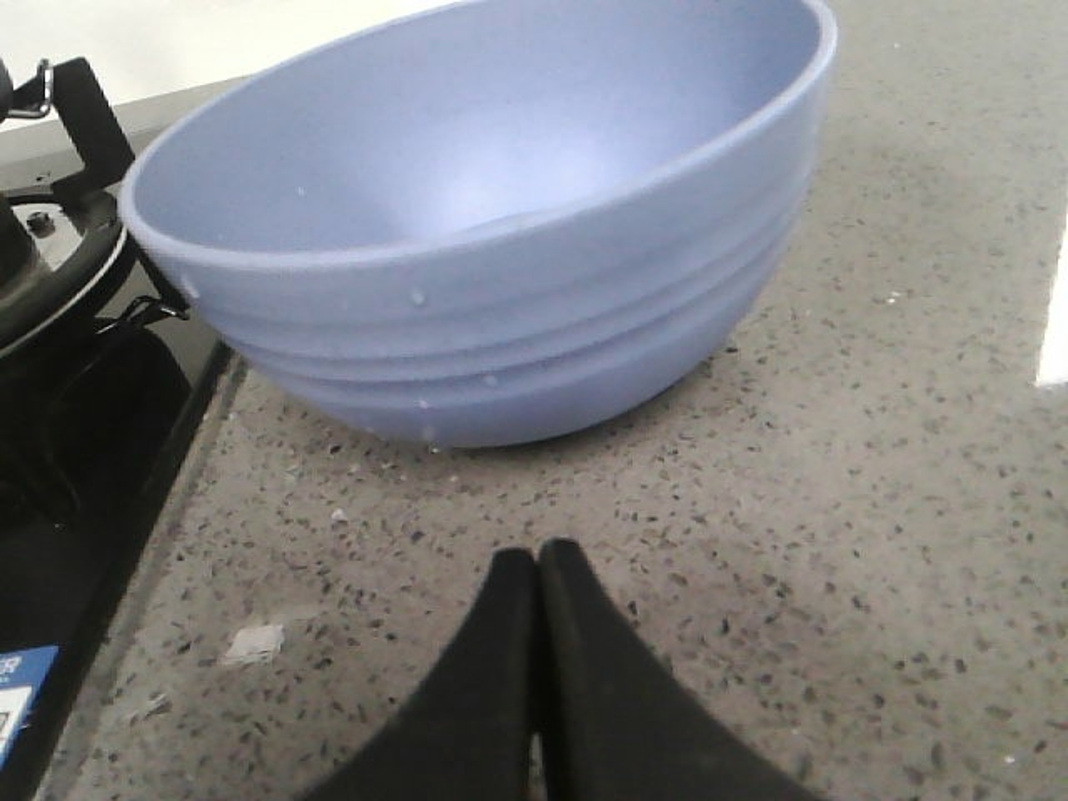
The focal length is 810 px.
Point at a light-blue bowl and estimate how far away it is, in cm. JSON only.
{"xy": [528, 132], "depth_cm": 25.9}
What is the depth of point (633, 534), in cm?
16.4
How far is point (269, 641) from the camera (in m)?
0.162
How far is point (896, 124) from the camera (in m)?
0.285
